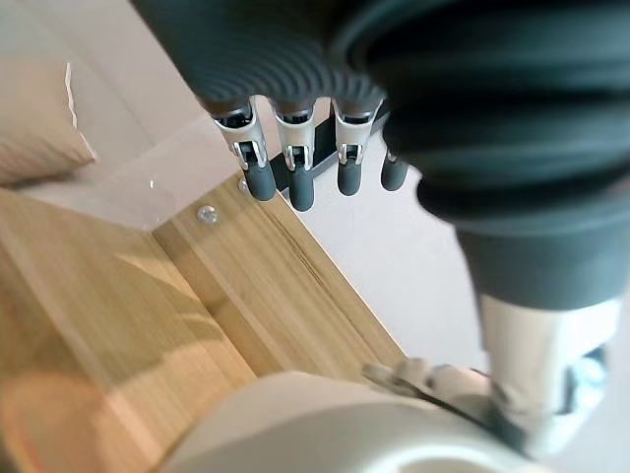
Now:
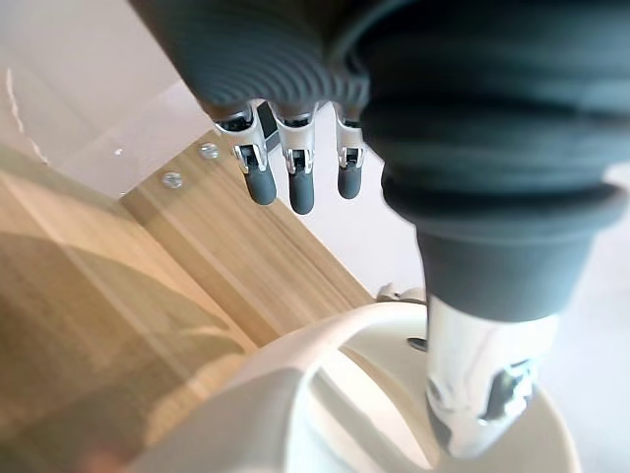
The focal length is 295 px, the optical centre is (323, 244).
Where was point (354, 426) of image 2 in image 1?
out of view
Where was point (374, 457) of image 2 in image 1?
out of view
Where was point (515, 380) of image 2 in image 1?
on the gripper
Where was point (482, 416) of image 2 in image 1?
on the gripper
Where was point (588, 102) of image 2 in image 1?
moved
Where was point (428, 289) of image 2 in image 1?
on the gripper
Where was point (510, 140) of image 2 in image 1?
on the gripper
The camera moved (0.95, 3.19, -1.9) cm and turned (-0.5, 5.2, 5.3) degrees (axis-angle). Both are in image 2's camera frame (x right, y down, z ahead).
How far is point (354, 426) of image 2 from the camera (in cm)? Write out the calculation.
In image 1: out of view, so can't triangulate
Estimated depth: about 13.9 cm
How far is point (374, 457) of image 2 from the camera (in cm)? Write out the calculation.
In image 1: out of view, so can't triangulate
Estimated depth: about 13.8 cm
